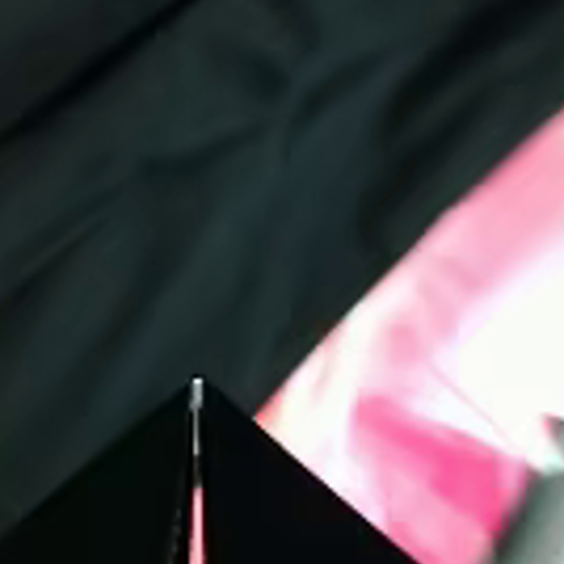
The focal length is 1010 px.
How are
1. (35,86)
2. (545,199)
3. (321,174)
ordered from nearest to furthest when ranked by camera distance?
(35,86)
(321,174)
(545,199)

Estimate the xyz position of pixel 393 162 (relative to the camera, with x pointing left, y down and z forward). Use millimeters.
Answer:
(-42, -45, 384)

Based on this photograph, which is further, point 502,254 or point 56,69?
point 502,254

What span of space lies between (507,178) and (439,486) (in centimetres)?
14.0

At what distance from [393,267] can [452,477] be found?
4.67 inches

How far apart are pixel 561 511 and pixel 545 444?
53 mm

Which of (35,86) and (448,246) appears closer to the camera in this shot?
(35,86)

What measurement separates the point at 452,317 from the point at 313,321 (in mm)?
102

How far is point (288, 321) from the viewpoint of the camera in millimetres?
348

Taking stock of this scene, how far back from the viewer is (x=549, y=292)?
518mm

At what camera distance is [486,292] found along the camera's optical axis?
0.464 meters

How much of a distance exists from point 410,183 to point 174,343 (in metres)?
0.133

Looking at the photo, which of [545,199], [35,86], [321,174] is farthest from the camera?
[545,199]

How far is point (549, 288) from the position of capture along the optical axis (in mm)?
517

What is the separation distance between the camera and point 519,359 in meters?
0.502

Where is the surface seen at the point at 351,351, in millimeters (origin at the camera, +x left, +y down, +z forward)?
(-26, 26, 385)

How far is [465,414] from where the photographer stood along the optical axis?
46.4 cm

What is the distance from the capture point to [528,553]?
54.2 centimetres

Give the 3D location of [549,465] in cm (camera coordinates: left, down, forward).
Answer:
(-14.0, 9.7, 54.8)

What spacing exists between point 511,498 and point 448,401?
0.096 metres

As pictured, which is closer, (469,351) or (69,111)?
(69,111)

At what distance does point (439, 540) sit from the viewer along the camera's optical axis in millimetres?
461

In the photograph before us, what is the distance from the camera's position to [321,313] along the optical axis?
1.194 ft
